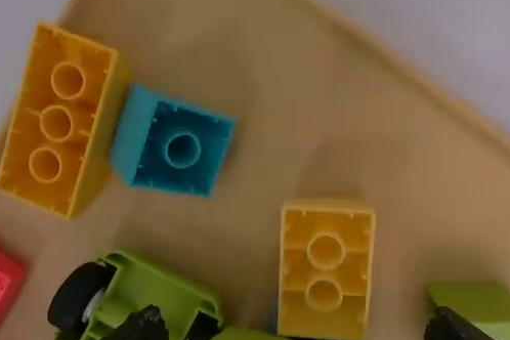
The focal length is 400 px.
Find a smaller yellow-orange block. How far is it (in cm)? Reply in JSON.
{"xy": [328, 235], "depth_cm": 14.0}
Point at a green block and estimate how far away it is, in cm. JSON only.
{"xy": [484, 303], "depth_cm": 14.2}
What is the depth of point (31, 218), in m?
0.177
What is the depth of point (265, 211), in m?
0.165
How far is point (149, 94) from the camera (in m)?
0.136
